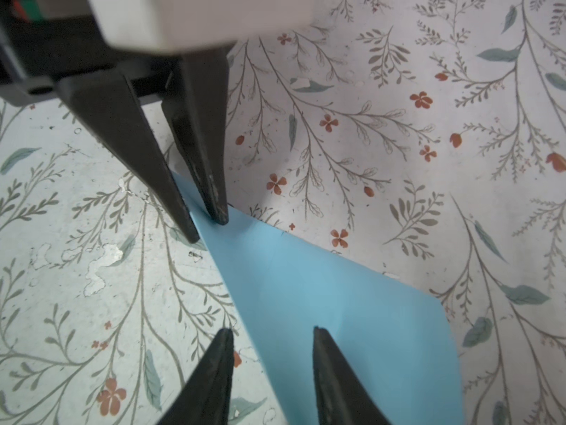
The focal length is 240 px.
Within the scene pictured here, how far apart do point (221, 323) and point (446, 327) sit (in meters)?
0.133

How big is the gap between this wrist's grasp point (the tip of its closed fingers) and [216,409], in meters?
0.028

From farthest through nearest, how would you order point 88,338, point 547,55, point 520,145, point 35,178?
point 547,55 > point 520,145 > point 35,178 > point 88,338

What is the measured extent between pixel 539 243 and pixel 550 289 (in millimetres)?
27

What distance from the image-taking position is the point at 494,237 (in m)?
0.163

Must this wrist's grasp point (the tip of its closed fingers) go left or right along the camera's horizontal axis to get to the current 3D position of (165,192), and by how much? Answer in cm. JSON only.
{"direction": "left", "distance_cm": 4.9}

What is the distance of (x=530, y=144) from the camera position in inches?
7.33

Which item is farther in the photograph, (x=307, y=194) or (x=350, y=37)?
(x=350, y=37)

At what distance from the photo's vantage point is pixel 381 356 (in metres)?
0.132

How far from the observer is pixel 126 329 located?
135 mm

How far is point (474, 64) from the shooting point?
0.675ft

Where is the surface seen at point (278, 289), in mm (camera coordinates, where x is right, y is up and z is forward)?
(-3, -43, 142)

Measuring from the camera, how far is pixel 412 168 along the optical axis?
175mm

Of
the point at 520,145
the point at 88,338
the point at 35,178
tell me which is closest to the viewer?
the point at 88,338

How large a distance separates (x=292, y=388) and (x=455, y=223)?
0.142 m

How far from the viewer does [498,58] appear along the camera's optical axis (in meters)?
0.209

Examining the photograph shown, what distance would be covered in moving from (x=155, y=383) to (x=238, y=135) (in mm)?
152

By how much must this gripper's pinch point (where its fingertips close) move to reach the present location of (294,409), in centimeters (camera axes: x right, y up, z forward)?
(1.1, -5.0, 3.4)

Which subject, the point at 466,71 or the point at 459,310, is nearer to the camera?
the point at 459,310

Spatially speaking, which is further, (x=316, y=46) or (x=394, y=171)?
(x=316, y=46)

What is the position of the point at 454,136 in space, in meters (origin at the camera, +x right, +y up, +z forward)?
(0.130, 0.054, 0.184)

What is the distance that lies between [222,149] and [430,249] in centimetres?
14.2

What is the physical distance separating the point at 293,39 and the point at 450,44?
0.139m

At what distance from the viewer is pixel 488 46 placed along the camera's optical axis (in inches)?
8.39

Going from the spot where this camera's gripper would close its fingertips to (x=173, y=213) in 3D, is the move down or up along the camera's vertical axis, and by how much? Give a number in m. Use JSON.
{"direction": "up", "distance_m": 0.048}

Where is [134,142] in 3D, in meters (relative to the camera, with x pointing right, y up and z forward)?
(-0.059, 0.026, 0.091)

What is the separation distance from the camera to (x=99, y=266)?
0.143 meters
